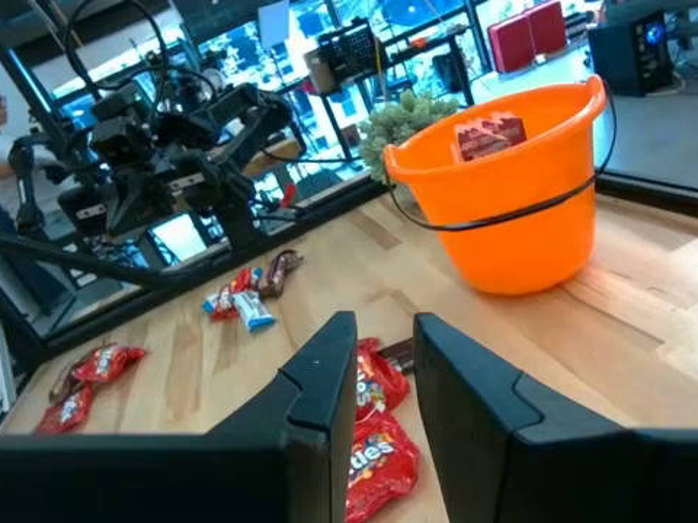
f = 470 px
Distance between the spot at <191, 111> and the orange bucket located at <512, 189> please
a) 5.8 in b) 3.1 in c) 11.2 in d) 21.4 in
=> d
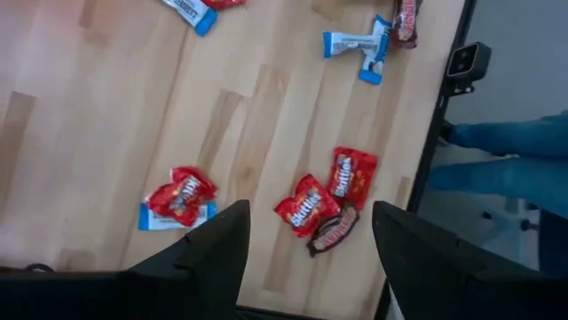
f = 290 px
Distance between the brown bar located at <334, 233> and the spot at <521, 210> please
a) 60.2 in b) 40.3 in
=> a
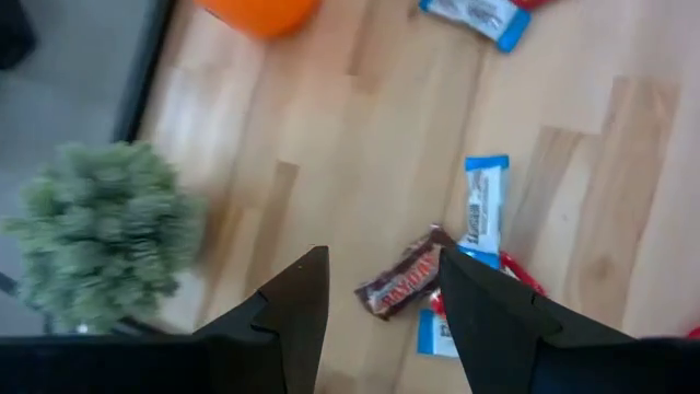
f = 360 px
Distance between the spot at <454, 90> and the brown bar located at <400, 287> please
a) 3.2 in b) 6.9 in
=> b
